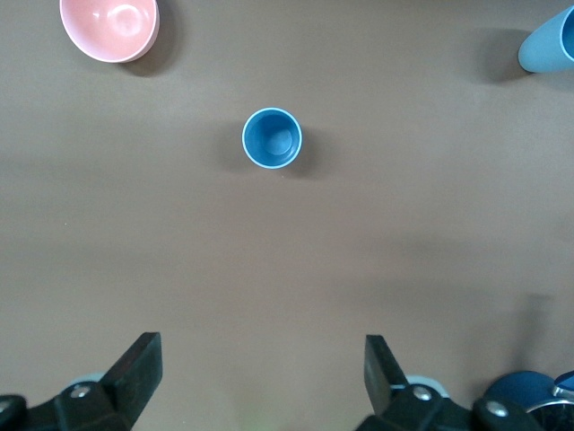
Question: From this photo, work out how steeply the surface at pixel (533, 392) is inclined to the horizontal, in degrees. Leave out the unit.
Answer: 87

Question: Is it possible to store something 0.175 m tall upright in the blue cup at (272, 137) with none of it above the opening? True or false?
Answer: false

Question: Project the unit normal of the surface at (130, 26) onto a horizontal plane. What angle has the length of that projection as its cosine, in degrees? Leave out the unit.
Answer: 87

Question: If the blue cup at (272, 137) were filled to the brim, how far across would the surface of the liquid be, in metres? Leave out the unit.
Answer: 0.070

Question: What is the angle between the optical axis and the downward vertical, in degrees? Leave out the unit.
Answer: 12

